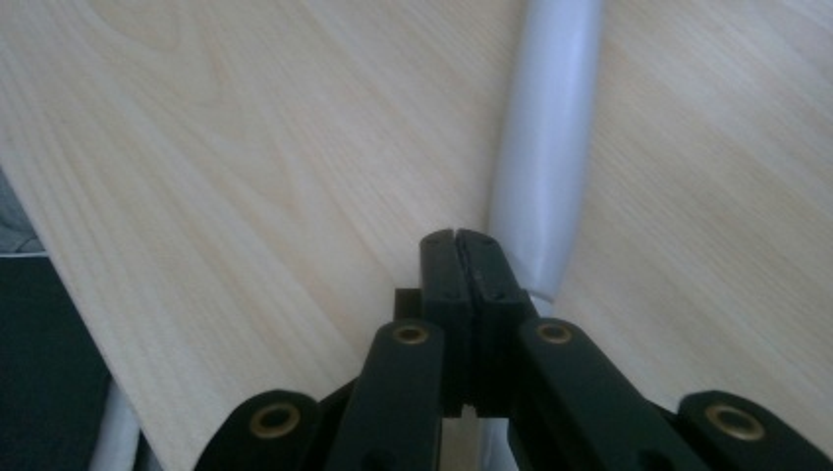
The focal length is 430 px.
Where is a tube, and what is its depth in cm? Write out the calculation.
Position in the image: (545, 138)
Edges: (501, 148), (585, 159)
Size in pixels = sqrt((585 - 501)^2 + (159 - 148)^2) = 85 px
Physical size: about 2.6 cm
Depth = focal length * physical size / size in pixels = 430 * 2.6 / 85 = 13.2 cm
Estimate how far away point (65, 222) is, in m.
0.12
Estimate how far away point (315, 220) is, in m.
0.13
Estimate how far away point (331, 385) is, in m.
0.11
